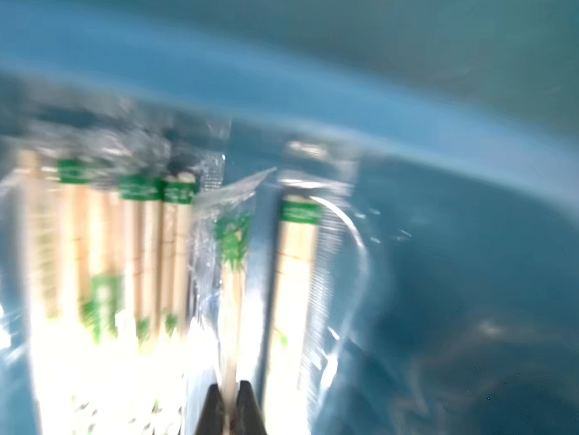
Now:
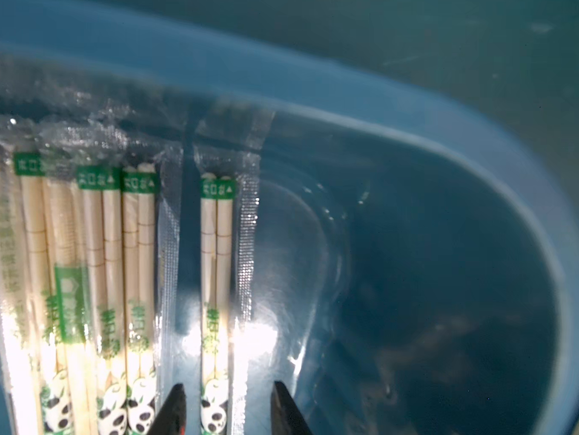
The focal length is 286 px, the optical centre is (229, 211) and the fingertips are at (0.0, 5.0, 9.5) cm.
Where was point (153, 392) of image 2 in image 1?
[182, 400]
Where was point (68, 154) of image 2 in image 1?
[110, 163]
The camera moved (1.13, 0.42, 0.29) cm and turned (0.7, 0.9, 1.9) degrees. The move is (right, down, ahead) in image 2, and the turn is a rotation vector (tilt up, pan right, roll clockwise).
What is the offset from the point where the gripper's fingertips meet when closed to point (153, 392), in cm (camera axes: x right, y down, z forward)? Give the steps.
In image 1: (182, 400)
Lens distortion: small
Without the rotation = (182, 400) rotated by (-0.7, -0.9, -1.9) degrees = (183, 407)
Disparity in x = 183 − 153 = 30 px
Pixels from centre = 183 − 229 = -46 px
Depth = (focal length × move right − pixels from centre × move ahead) ÷ disparity = (286 × 1.13 − (-46) × 0.29) ÷ 30 = (323.18 − (-13.34)) ÷ 30 = 336.52 ÷ 30 = 11.2 cm
Right of the camera ≈ -3.0 cm
Down from the camera ≈ 6.6 cm
From the fingertips = (right, down, depth) − fingertips = (-3.0, 6.6, 11.2) − (0.0, 5.0, 9.5) = (-3.0, 1.6, 1.7) cm
Would closing now pinch that exact spot? no
